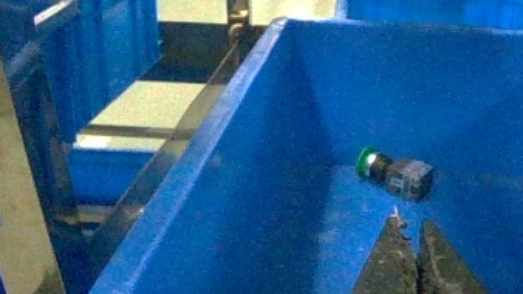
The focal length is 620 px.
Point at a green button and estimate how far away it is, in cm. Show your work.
Pixel: (396, 170)
Edge pixels: (356, 165), (431, 184)
Size in the image = sqrt((431 - 356)^2 + (184 - 165)^2) = 77 px
Actual size ≈ 8.3 cm
Depth = focal length * actual size / size in the image = 620 * 8.3 / 77 = 66.8 cm
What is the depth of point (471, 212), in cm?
63.4
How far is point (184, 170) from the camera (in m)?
0.33
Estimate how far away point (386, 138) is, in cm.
69.6
